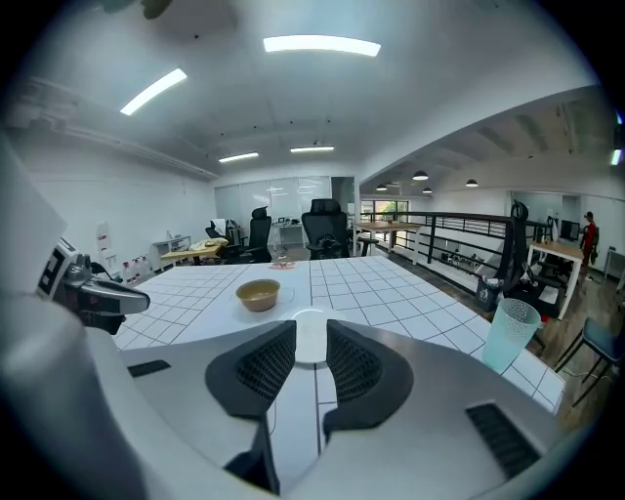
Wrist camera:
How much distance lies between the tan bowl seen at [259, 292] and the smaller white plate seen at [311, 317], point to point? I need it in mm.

about 179 millimeters

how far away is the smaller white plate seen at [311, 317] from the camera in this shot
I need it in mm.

about 315 millimeters

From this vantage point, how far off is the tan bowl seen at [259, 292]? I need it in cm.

about 41 centimeters

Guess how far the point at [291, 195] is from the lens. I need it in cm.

about 506 centimeters

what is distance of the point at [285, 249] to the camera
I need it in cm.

about 457 centimeters

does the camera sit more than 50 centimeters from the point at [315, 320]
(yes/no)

no

